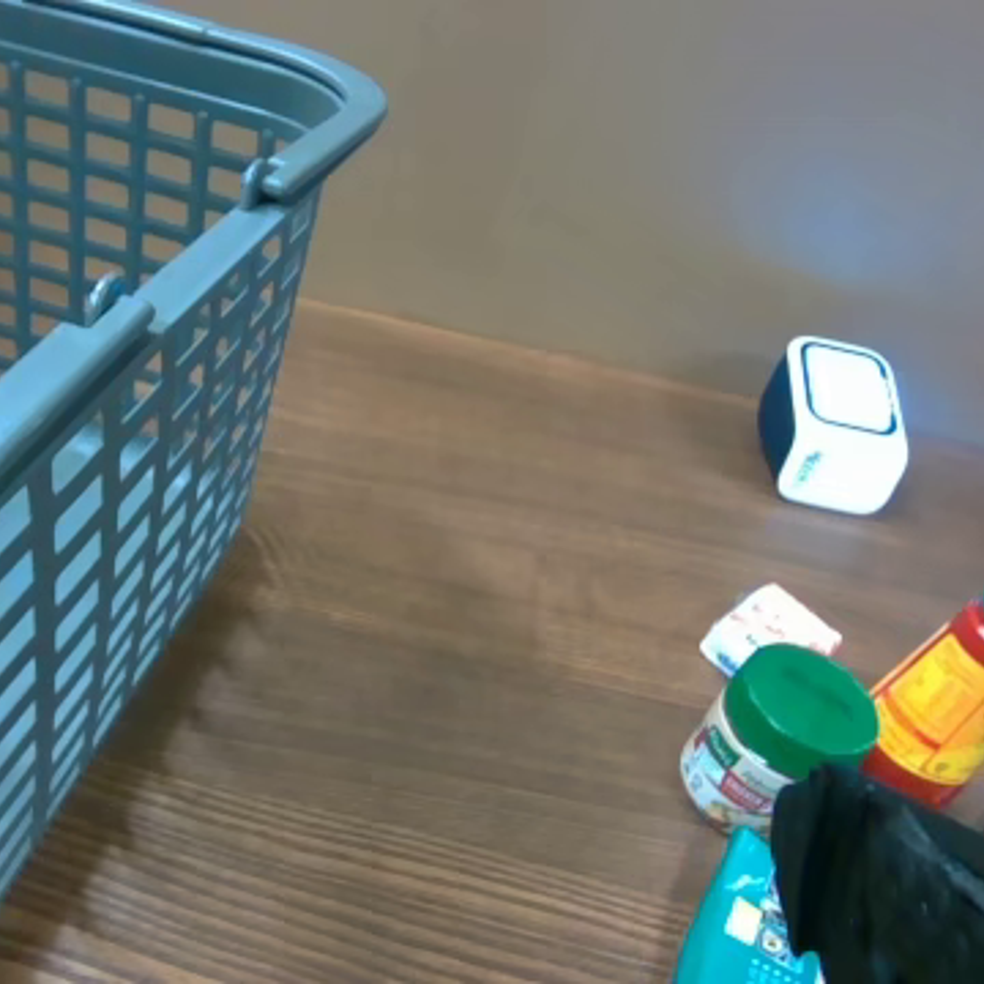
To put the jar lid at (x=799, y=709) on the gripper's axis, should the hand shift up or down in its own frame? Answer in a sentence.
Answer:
In the end effector's frame, pointing straight at the jar lid at (x=799, y=709) requires the gripper to move down.
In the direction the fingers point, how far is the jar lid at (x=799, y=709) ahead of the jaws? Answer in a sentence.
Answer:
For the fingertips to be even with the jar lid at (x=799, y=709), the arm must advance 26.0 centimetres.
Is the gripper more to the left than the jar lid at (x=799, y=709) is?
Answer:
yes
